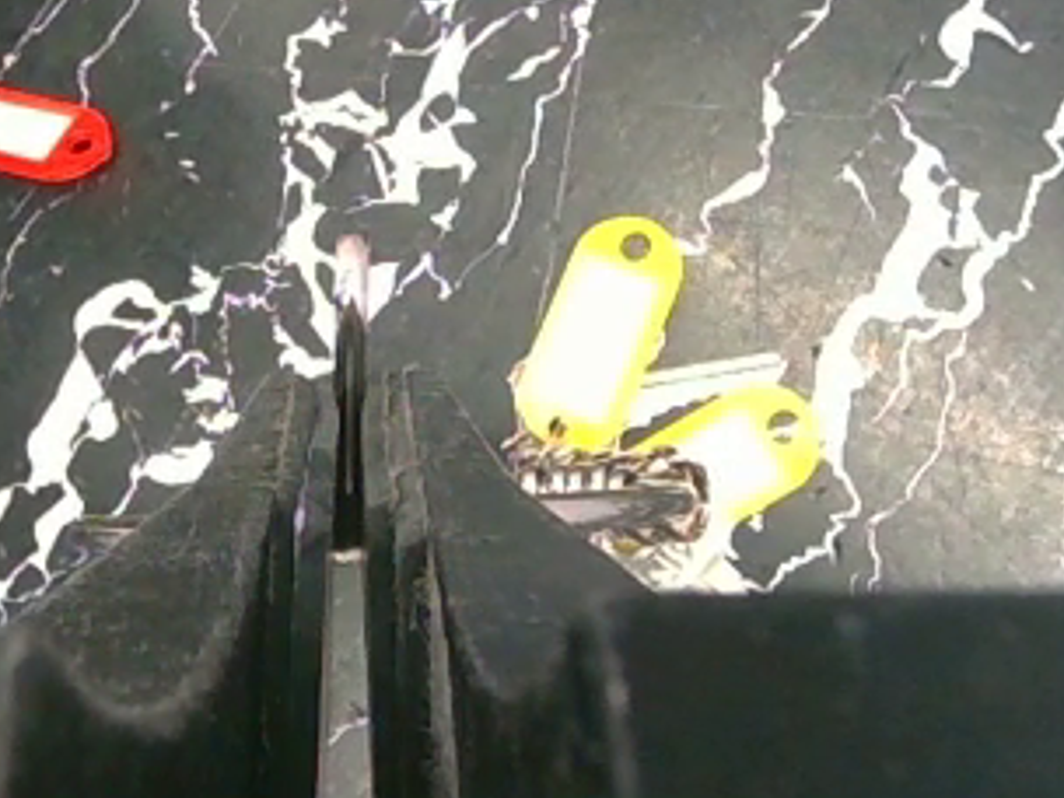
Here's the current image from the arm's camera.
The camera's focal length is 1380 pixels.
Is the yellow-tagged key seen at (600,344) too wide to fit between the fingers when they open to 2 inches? no
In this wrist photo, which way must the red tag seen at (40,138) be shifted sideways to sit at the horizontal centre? right
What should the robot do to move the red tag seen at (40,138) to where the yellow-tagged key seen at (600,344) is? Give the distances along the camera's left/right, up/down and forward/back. right: 4.7 inches, then down: 1.7 inches, then back: 1.3 inches
